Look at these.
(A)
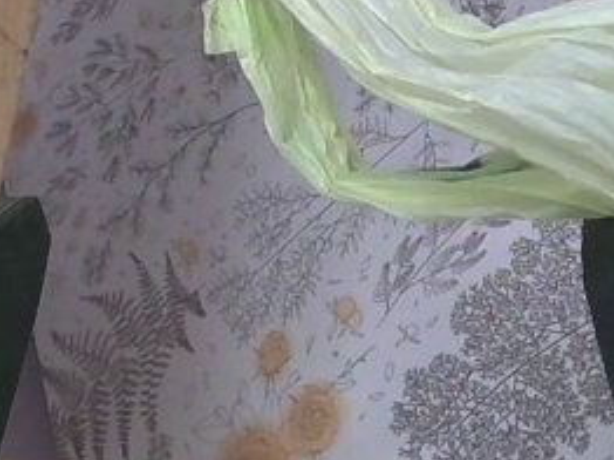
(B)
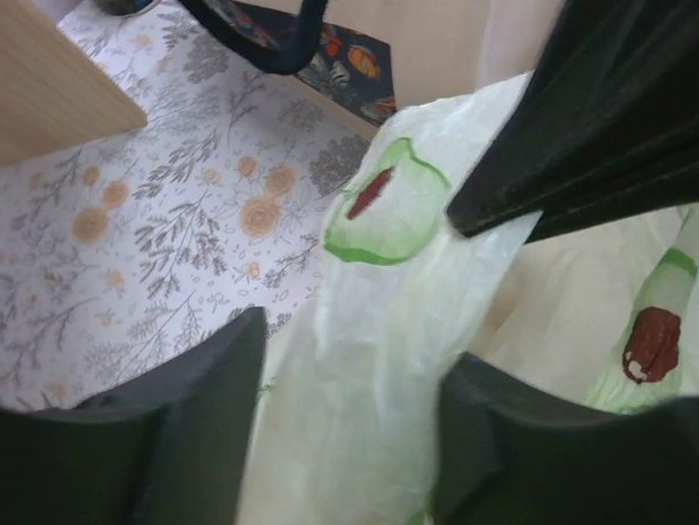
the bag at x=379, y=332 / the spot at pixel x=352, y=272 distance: 2.1 centimeters.
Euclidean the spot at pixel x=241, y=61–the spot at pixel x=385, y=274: 43.6 centimeters.
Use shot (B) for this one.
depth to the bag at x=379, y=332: 10.9 centimeters.
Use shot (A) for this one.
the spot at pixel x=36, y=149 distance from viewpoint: 60.0 centimeters.
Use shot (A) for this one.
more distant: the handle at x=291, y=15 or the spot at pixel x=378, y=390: The spot at pixel x=378, y=390.
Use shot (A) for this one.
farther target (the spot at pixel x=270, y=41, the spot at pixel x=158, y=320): The spot at pixel x=158, y=320.
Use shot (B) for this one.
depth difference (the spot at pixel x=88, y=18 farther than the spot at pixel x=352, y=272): 39.4 centimeters.
